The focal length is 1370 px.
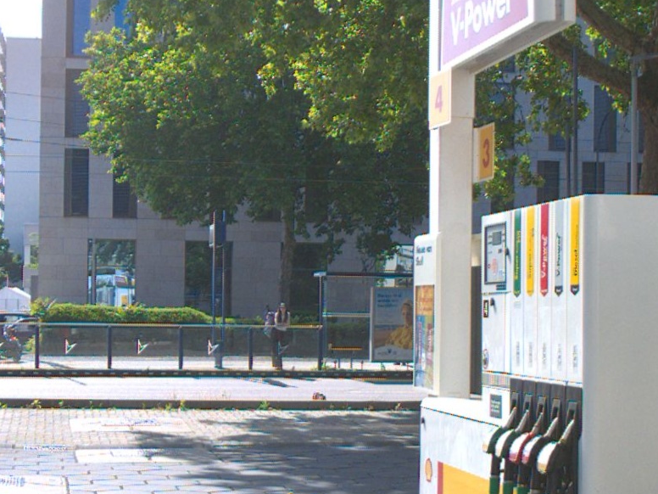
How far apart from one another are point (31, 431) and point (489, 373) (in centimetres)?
1051

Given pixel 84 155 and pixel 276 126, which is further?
pixel 84 155

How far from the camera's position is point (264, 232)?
235 feet

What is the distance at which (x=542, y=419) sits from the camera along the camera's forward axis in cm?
591

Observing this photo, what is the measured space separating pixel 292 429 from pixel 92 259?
53.7 metres

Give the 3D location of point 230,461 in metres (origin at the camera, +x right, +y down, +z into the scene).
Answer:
(-1.06, 2.19, 14.59)

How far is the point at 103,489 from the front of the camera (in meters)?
11.8

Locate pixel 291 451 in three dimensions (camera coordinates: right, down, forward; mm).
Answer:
(-433, 2251, 15814)

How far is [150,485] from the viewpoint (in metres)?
12.2

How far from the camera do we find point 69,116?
70.1 meters

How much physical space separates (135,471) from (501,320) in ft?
25.1

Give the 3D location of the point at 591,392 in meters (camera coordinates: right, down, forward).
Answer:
(1.02, 0.54, 5.43)

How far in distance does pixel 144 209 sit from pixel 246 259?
5.87 metres

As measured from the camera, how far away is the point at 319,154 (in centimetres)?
5650

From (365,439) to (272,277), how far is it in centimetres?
5471

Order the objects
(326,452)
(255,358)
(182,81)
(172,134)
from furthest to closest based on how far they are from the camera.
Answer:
(172,134) > (182,81) > (255,358) > (326,452)

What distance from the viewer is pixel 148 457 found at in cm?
1467

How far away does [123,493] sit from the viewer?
1160 centimetres

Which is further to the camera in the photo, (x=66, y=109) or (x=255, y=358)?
(x=66, y=109)

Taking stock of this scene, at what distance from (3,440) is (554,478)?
38.6 ft

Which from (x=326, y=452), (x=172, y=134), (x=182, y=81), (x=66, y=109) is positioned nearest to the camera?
(x=326, y=452)

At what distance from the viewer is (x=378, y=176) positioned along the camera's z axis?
186 ft

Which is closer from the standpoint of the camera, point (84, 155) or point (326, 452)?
point (326, 452)
